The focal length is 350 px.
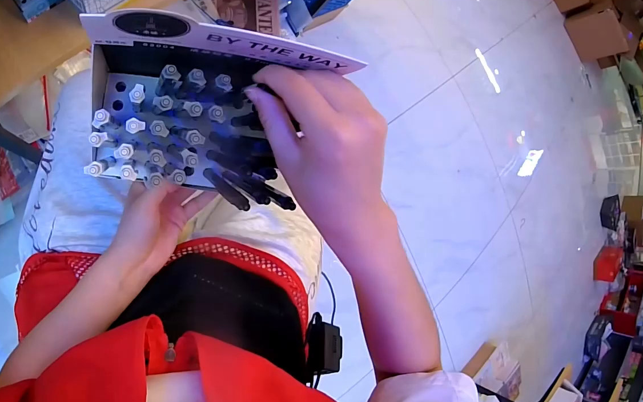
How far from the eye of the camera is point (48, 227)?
31.2cm

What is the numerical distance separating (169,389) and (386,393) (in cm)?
19.1

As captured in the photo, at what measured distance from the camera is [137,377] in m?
0.173

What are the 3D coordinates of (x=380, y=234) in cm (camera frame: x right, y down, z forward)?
(4.0, 2.2, 23.4)

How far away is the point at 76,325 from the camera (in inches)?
9.71

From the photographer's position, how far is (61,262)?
31.7cm

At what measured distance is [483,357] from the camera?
4.713 ft

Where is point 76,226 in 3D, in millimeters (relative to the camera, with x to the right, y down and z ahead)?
(-271, 25, 323)

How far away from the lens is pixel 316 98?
189mm

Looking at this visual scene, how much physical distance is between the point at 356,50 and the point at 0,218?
50.27 inches

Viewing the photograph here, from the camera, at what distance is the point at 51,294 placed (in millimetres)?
307

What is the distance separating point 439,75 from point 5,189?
1657 mm

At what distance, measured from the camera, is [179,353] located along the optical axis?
9.20 inches

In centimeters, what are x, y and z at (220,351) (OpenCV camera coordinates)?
(-6.9, 10.9, 23.1)

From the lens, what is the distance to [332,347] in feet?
1.629
